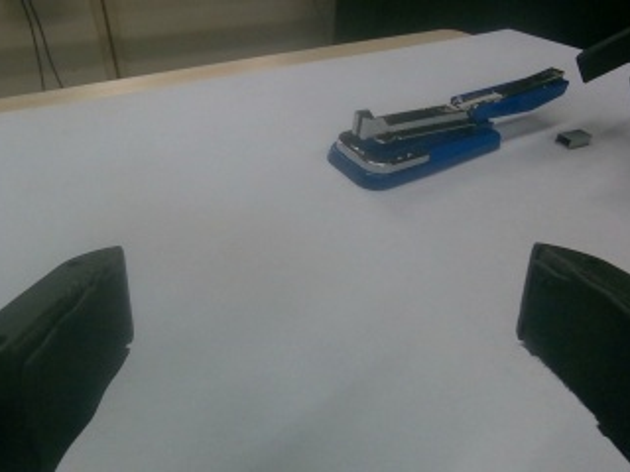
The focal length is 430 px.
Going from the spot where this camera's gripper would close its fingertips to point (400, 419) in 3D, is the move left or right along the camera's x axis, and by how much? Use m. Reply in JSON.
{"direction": "right", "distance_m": 0.031}

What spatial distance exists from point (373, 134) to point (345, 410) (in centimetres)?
18.1

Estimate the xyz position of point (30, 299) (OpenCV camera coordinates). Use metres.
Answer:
(-0.046, 0.010, 0.066)

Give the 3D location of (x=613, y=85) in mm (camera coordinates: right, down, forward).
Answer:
(310, -157, 469)

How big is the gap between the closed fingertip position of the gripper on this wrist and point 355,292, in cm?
10.2

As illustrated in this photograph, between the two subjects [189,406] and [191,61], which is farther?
[191,61]

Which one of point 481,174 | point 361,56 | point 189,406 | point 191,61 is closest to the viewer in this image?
point 189,406

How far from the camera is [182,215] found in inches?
9.78

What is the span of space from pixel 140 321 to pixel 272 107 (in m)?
0.24

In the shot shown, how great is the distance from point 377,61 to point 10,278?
0.42 metres

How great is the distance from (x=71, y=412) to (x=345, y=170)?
0.24 meters

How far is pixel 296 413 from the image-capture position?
162mm

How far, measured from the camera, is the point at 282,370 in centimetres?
17.5

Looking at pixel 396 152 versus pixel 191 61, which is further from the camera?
pixel 191 61

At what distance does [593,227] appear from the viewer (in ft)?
0.89

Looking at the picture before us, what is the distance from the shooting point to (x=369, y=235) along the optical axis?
24.7 cm

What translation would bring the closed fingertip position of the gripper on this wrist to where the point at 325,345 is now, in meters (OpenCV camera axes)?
(0.004, 0.040, 0.073)

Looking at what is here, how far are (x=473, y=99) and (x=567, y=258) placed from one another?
0.28 metres

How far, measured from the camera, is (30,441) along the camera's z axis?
0.06 meters

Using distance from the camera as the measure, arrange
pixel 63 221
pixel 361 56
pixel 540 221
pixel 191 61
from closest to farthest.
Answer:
pixel 63 221, pixel 540 221, pixel 361 56, pixel 191 61

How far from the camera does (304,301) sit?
205 mm

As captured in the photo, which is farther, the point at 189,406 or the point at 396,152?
the point at 396,152

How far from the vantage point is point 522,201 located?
11.27 inches

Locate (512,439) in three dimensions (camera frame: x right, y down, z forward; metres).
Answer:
(0.073, 0.075, 0.163)

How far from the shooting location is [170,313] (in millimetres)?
192

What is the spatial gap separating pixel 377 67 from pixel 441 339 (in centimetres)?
35.7

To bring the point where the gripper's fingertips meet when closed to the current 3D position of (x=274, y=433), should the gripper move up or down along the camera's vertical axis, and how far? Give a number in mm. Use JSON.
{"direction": "down", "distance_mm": 65}
